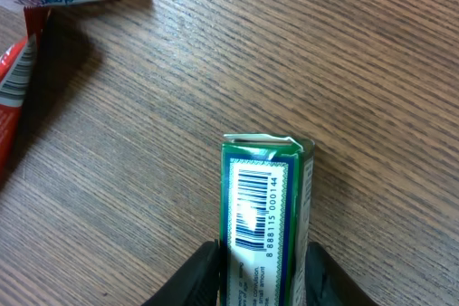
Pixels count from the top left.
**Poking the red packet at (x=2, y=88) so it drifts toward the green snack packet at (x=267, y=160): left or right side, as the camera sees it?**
left

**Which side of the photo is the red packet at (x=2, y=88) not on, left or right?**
right

